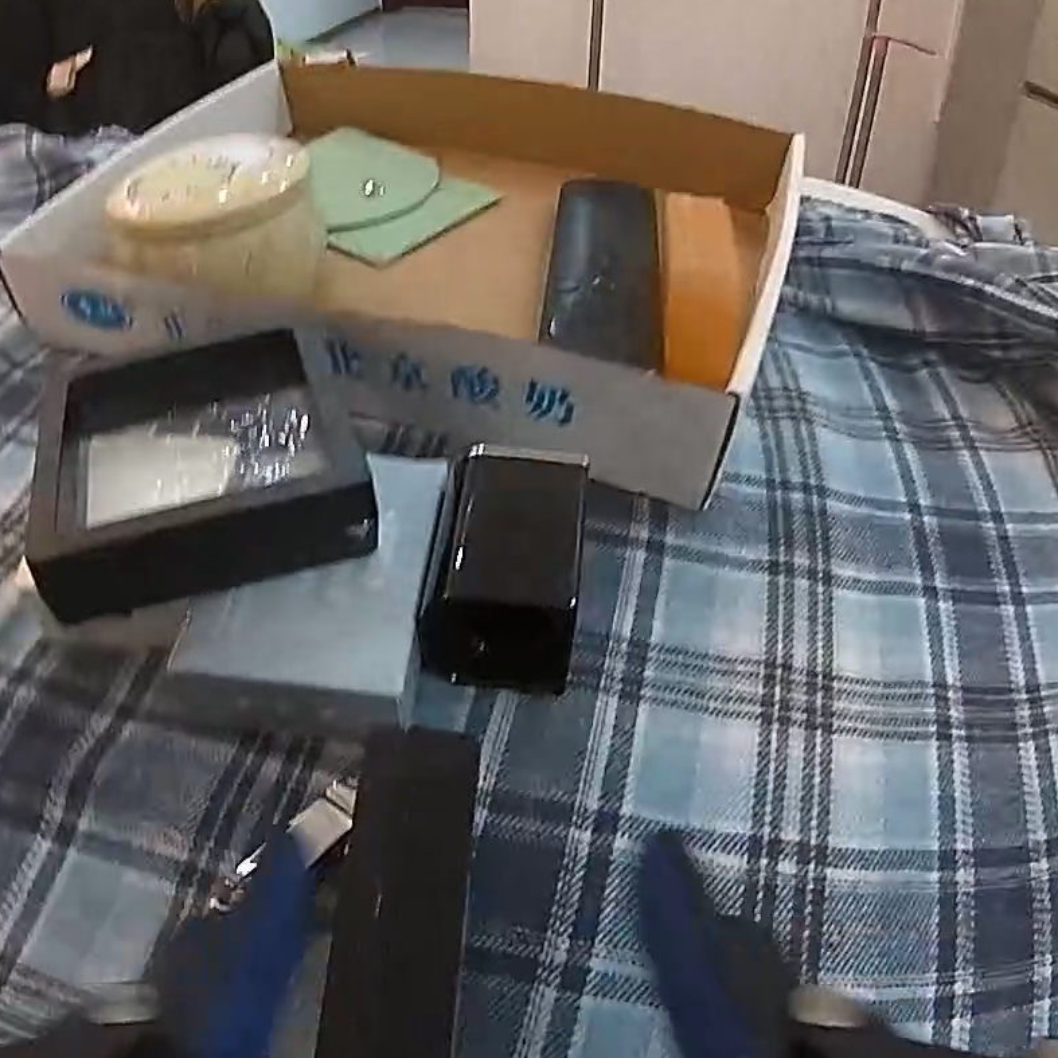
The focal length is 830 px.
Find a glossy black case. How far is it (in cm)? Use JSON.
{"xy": [506, 565], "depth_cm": 15.4}
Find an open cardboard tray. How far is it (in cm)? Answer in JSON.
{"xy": [680, 410], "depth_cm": 18.0}
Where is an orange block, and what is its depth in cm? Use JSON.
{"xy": [701, 282], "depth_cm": 20.1}
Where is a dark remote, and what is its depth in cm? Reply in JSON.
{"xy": [600, 269], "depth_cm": 24.3}
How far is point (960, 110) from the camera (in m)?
1.032
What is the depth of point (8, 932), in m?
0.138
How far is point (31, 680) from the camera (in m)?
0.173
